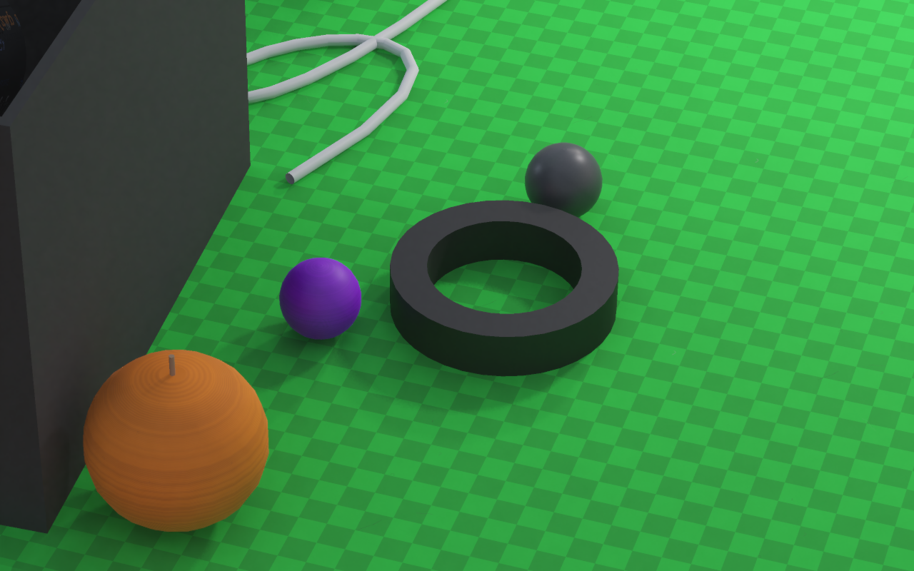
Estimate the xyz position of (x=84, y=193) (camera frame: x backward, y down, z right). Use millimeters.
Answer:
(-1312, -40, -164)

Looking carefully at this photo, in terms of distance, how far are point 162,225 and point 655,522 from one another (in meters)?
0.281

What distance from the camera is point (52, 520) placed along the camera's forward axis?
4.405 ft

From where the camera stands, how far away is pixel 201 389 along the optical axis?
1304 millimetres

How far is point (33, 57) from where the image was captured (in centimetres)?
155.8

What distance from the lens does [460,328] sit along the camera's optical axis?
142.3cm

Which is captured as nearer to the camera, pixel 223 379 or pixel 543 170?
pixel 223 379

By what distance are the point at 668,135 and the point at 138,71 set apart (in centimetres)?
35.3

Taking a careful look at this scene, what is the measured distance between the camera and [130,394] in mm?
1304

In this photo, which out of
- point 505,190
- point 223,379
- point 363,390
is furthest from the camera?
point 505,190

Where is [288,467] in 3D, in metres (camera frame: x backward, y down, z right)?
(-1.377, 0.084, -0.078)

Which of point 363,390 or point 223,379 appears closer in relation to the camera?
point 223,379

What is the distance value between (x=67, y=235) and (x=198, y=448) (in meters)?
0.109

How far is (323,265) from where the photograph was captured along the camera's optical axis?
143.5 centimetres

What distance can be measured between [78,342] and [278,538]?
125mm

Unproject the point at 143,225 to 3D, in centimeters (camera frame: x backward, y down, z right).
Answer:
(-140.3, -2.8, -14.7)

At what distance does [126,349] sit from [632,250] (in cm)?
27.1

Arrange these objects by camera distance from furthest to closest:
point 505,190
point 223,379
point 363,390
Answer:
point 505,190
point 363,390
point 223,379

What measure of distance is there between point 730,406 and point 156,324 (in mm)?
280

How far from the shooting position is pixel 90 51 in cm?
128.8

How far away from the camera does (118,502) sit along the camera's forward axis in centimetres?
131.0

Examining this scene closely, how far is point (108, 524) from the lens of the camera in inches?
52.91
